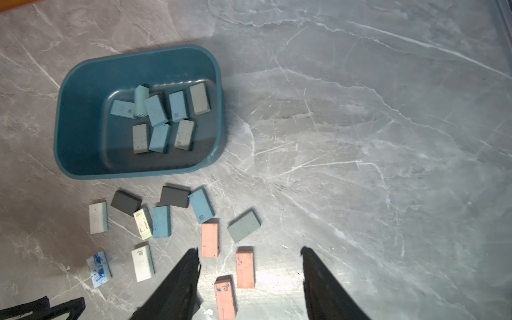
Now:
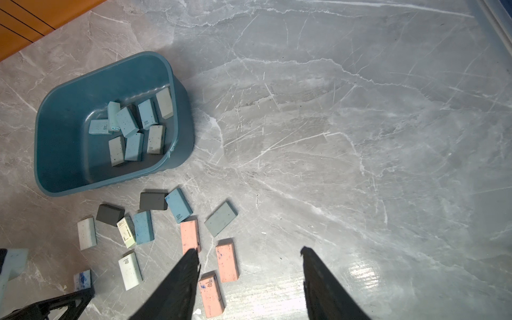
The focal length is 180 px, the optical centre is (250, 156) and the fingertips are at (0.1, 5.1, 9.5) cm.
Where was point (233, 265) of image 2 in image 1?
[252, 274]
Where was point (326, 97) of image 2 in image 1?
[364, 126]
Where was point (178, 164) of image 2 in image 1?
[207, 165]
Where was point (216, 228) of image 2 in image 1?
[239, 235]
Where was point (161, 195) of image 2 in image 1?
[184, 192]
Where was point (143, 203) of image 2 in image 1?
[165, 197]
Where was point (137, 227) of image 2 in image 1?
[155, 221]
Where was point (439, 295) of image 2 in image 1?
out of view
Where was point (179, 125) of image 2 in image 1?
[220, 129]
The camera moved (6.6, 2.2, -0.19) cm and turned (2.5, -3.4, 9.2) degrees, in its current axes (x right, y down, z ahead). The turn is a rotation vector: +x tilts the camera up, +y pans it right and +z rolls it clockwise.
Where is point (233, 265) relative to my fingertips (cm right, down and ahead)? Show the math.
Same point in image 1: (252, 274)
Lens distortion: small
Without the rotation = (252, 274) rotated by (-2.5, 3.4, -9.2) degrees = (283, 283)
Shift in x = 283 - 233 = 50 px
Pixels from centre = 283 - 250 = 33 px
Depth = (focal length × move right - pixels from centre × move ahead) / shift = (180 × 6.6 - 33 × (-0.19)) / 50 = (1188 - (-6.27)) / 50 = 1194.27 / 50 = 23.9 cm
Right of the camera ≈ -2.2 cm
Down from the camera ≈ 13.6 cm
From the fingertips = (right, down, depth) - fingertips = (-2.2, 13.6, 23.9) - (0.1, 5.1, 9.5) = (-2.3, 8.5, 14.4) cm
Between the fingers? no
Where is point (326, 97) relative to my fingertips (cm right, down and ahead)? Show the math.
Same point in image 1: (364, 126)
Lens distortion: small
Without the rotation = (364, 126) rotated by (-2.5, 3.4, -9.2) degrees = (372, 114)
Shift in x = 372 - 326 = 46 px
Pixels from centre = 372 - 250 = 122 px
Depth = (focal length × move right - pixels from centre × move ahead) / shift = (180 × 6.6 - 122 × (-0.19)) / 46 = (1188 - (-23.18)) / 46 = 1211.18 / 46 = 26.3 cm
Right of the camera ≈ 11.2 cm
Down from the camera ≈ -8.0 cm
From the fingertips = (right, down, depth) - fingertips = (11.2, -8.0, 26.3) - (0.1, 5.1, 9.5) = (11.1, -13.1, 16.8) cm
Between the fingers? no
